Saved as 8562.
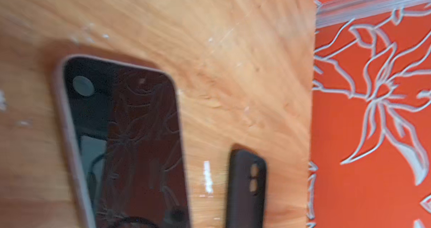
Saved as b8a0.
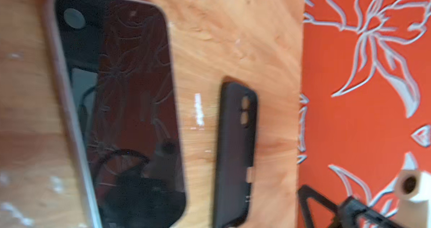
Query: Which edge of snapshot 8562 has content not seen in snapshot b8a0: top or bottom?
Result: top
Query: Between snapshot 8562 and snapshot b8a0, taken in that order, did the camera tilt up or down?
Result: down
